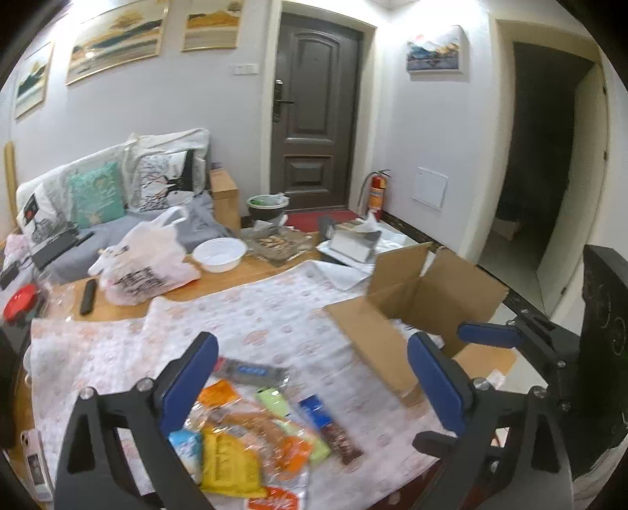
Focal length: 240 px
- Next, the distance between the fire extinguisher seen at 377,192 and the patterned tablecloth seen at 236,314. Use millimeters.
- Straight line: 1946 mm.
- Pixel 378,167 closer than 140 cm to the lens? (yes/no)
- No.
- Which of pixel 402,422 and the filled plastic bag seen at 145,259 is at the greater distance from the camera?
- Probably the filled plastic bag seen at 145,259.
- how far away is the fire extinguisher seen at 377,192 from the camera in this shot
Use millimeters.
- The fire extinguisher seen at 377,192 sits about 2086 mm away.
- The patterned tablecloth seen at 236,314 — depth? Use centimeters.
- I'd say 46.2 cm.
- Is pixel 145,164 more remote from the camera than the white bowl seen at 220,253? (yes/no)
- Yes.
